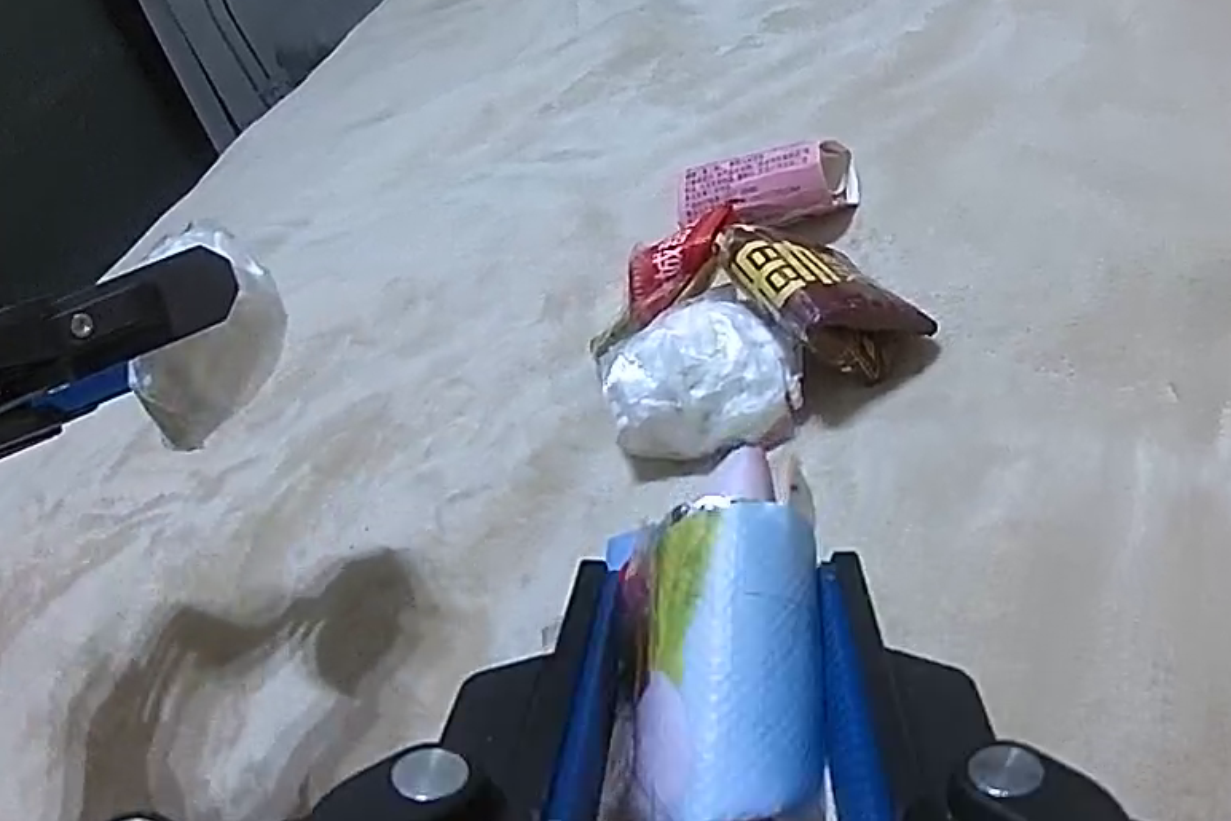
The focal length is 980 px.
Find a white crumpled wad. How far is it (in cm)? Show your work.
Position in the image: (699, 388)
Endpoints: (608, 404), (787, 353)
Span in the image = sqrt((787 - 608)^2 + (404 - 353)^2) = 186 px
Real span ≈ 5.6 cm
Distance = focal length * real span / span in the image = 980 * 5.6 / 186 = 29.5 cm
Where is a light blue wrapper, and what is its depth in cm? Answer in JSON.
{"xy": [747, 663], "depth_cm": 9.9}
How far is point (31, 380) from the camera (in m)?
0.174
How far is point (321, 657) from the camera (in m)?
0.287
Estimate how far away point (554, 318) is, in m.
0.385
